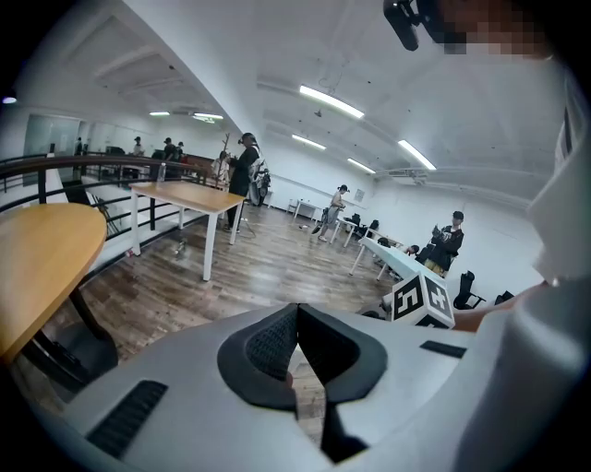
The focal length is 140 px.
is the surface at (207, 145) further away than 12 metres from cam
nope

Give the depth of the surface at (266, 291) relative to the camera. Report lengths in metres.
1.418

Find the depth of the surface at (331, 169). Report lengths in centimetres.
559.7

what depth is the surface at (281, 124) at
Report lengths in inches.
170.7

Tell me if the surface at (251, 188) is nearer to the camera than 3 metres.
yep

